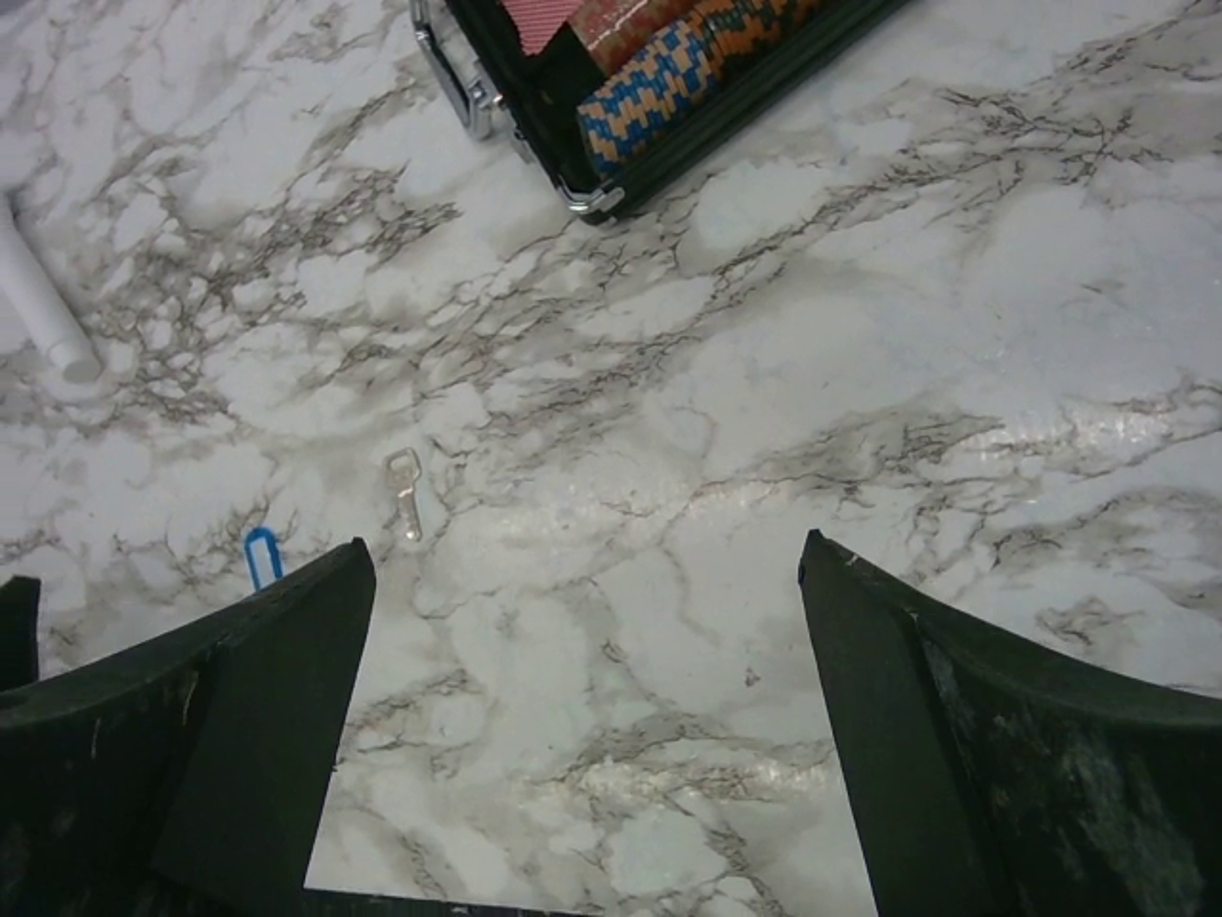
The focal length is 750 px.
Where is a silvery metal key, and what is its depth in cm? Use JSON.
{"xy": [401, 463], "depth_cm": 43.2}
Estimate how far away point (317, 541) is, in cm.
45.0
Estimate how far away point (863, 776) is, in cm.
11.6
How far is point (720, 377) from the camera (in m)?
0.363
